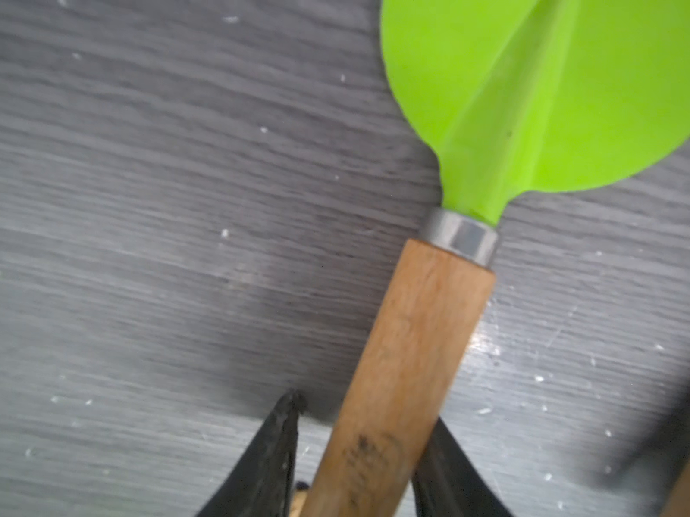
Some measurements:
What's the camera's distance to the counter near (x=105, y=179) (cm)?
The counter near (x=105, y=179) sits about 7.0 cm away.

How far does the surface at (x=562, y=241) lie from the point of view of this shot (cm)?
The surface at (x=562, y=241) sits about 7.6 cm away.

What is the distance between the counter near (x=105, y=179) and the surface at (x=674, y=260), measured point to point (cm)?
Roughly 15.0 cm in a straight line.

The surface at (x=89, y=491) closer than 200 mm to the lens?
Yes.

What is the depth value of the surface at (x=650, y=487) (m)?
About 0.107 m.

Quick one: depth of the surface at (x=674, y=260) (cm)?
I'd estimate 7.8 cm.

